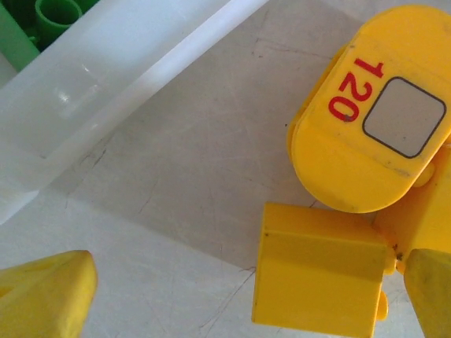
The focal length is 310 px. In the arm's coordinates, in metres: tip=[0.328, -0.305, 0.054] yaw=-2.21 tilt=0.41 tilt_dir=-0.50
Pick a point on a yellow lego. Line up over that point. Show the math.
Yellow lego: pixel (324, 261)
Going straight down, the gripper lands at: (250, 261)
Gap right in the image ≈ 0.023 m
Gap up in the image ≈ 0.001 m
Image right, in the arm's axes = (cos(yaw), sin(yaw)) = (cos(-2.21), sin(-2.21)) = (-0.597, -0.803)
Image up, in the arm's axes = (-sin(yaw), cos(yaw)) = (0.803, -0.597)
Move = gap right * image right + gap up * image up = 0.023 * (-0.597, -0.803) + 0.001 * (0.803, -0.597) = (-0.013, -0.019) m
Target = tip + move = (0.328, -0.305) + (-0.013, -0.019) = (0.315, -0.324) m
Distance to move = sqrt((-0.013)^2 + (-0.019)^2) = 0.023 m
Lined up to begin with (within 0.02 m)? 0.023 >= 0.02, so no
